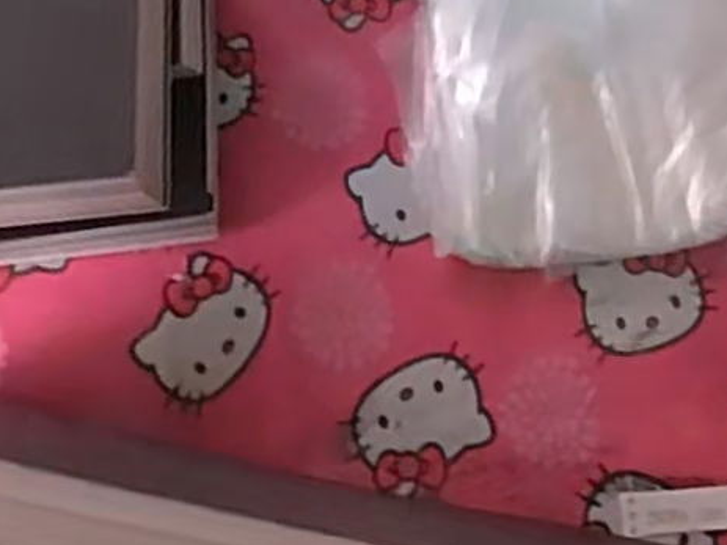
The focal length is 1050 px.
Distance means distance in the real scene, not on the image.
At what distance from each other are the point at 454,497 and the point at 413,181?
19.7 centimetres

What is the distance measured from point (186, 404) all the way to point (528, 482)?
21.4 cm

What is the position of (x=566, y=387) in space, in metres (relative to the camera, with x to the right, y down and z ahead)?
(0.127, 0.071, 0.654)

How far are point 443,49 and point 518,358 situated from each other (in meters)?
0.211

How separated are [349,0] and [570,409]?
12.74 inches

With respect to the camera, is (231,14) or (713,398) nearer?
(713,398)

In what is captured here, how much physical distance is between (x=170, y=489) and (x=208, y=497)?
0.074ft

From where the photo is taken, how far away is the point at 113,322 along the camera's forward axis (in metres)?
0.707

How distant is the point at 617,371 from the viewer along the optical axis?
0.652m

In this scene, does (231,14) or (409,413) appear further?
(231,14)

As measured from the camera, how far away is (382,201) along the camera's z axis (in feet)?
2.306

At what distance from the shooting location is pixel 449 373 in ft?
2.193

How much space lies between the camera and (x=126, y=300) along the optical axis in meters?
0.710

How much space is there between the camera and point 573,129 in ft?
2.211

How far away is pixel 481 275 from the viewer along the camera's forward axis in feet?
2.233

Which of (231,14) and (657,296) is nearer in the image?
(657,296)

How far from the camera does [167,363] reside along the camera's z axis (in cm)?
69.5

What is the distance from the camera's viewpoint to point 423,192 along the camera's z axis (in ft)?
2.230

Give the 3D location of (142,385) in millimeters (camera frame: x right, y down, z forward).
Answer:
(-129, 66, 694)

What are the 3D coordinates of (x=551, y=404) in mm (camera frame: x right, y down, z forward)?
(117, 82, 653)

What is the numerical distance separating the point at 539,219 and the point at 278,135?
0.187 meters
